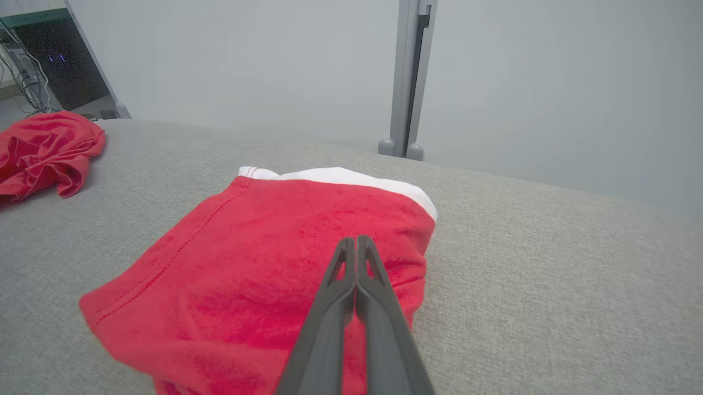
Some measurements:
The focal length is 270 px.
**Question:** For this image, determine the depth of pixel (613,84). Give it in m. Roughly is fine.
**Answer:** Around 0.43 m.

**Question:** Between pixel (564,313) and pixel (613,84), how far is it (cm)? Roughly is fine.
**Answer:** Estimated: 49 cm.

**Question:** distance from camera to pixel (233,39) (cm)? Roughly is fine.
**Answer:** Maybe 62 cm.

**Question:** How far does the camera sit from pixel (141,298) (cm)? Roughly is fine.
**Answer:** Depth: 14 cm.

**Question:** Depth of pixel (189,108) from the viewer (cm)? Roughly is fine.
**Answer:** Depth: 81 cm.

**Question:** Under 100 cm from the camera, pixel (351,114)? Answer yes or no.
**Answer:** yes

